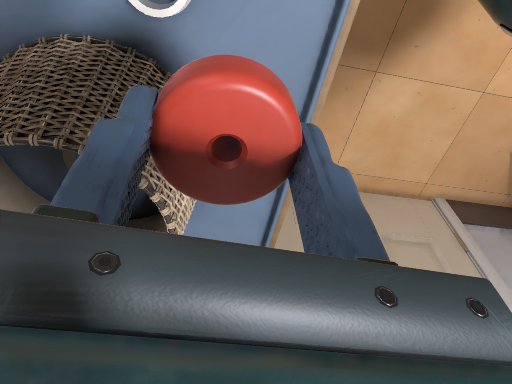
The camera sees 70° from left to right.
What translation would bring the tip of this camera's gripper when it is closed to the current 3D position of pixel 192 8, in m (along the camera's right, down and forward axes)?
(-0.038, -0.118, 0.137)

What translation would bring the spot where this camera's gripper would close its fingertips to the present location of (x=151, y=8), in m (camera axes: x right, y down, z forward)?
(-0.065, -0.109, 0.120)

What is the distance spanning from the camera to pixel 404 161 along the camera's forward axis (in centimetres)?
140.9

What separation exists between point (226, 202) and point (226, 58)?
0.056 meters

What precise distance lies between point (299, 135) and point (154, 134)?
5.2 centimetres

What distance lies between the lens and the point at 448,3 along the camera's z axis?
1056mm

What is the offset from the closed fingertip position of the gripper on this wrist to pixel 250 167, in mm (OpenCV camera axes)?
(10, 17, -10)

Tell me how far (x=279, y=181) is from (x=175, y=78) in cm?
5.5

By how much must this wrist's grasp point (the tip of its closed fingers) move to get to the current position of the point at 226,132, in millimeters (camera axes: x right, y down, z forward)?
(2, 6, -20)

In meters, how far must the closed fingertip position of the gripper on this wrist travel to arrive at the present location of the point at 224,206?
0.275

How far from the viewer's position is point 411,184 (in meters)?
1.486

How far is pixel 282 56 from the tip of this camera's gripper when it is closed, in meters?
0.192

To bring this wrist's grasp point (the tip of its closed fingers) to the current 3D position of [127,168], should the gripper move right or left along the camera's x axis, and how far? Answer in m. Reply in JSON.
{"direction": "left", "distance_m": 0.022}

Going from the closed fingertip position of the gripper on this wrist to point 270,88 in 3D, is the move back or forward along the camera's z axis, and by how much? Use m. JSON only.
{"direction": "back", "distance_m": 0.027}

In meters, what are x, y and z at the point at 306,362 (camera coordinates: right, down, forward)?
(0.007, 0.025, 0.054)

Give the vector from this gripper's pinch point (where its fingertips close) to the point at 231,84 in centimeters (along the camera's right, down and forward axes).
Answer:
(0.4, -0.8, -3.1)

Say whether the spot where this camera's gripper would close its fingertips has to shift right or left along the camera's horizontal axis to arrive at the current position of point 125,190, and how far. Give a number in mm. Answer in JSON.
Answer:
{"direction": "left", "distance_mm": 21}

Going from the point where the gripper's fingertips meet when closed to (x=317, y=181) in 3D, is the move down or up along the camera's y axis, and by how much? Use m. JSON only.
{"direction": "down", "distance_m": 0.023}

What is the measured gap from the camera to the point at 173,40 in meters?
0.301

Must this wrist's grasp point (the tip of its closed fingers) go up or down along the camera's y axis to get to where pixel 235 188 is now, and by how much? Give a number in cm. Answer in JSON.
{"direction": "down", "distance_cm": 2.5}
